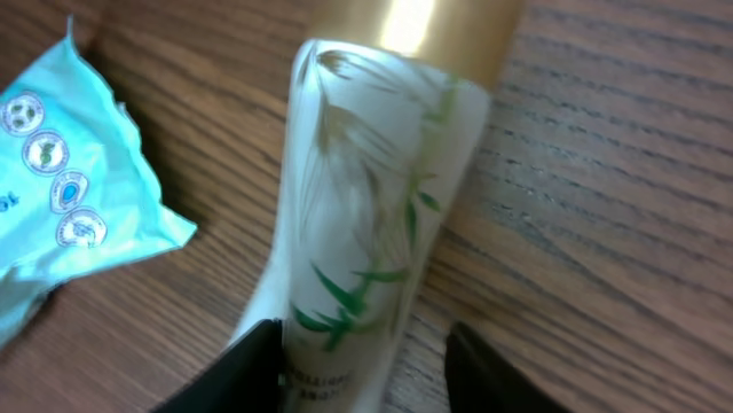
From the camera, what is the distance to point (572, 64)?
10.8 cm

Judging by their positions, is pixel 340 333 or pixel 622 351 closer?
pixel 340 333

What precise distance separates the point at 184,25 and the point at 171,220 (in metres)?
0.070

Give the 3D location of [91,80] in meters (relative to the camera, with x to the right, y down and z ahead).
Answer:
(-0.092, -0.042, 0.125)

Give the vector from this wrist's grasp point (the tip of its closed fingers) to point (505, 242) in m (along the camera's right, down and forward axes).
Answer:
(0.044, -0.023, 0.021)

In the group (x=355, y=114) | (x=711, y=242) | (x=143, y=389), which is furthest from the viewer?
(x=143, y=389)

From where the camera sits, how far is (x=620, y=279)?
0.109 meters

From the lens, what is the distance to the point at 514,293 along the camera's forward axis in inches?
4.56

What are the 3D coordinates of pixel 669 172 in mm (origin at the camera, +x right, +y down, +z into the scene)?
(87, -9, 105)

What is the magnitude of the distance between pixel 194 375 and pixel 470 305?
0.353ft

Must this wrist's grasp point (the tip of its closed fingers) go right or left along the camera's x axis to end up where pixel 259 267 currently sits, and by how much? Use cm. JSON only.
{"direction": "left", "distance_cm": 3.7}

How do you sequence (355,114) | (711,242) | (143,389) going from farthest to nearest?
(143,389) > (711,242) > (355,114)

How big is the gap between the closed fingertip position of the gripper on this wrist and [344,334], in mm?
10

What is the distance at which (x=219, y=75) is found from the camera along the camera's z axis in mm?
131

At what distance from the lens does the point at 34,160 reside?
0.393ft

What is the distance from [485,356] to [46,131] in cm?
14.6

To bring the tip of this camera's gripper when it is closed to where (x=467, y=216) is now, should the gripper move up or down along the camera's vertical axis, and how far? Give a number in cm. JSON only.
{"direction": "up", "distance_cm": 3.1}

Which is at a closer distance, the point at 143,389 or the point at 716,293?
the point at 716,293

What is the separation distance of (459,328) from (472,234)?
39mm

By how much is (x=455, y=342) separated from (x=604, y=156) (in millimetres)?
71

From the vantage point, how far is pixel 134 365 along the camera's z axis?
148 mm

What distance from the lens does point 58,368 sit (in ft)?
0.512

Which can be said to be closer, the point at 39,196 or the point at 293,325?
the point at 293,325

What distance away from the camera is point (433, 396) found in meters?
0.124

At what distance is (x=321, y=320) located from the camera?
0.280 ft

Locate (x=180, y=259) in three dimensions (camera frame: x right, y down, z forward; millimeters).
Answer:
(-69, 21, 139)
